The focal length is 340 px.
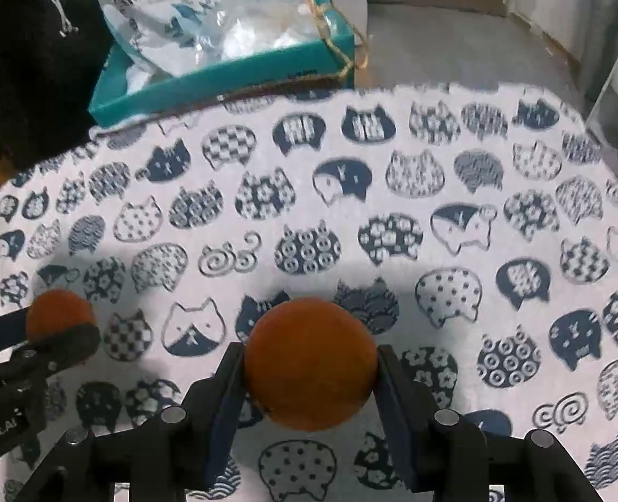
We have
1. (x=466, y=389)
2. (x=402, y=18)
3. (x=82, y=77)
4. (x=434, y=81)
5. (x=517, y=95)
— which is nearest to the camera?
(x=466, y=389)

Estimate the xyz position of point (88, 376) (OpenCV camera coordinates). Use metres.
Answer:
(-0.151, 0.084, 0.181)

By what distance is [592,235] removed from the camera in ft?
0.564

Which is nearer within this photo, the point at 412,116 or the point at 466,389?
the point at 466,389

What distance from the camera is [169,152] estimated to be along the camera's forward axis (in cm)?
24.2

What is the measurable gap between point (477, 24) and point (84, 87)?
57.52 inches

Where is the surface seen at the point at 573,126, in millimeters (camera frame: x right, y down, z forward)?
(222, -109, 203)

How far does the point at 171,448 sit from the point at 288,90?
0.411m

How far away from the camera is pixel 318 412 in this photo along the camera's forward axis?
93mm

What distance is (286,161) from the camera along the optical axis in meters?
0.231

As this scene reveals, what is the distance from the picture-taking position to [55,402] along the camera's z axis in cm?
17.0

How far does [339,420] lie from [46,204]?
1.012 ft

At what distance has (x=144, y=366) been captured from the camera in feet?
0.605

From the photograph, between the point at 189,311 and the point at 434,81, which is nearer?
the point at 189,311

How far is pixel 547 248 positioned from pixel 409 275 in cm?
10.0

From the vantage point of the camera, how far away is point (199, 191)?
23.3 centimetres

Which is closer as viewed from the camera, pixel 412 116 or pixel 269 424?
pixel 269 424

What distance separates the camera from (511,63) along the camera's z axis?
0.922 meters

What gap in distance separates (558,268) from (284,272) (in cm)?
18.0

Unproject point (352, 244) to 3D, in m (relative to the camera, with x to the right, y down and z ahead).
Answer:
(0.027, -0.004, 0.209)

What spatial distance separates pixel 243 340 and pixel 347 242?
0.087 m

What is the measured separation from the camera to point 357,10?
0.815 meters

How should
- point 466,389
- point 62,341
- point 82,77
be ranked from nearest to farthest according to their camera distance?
1. point 62,341
2. point 466,389
3. point 82,77
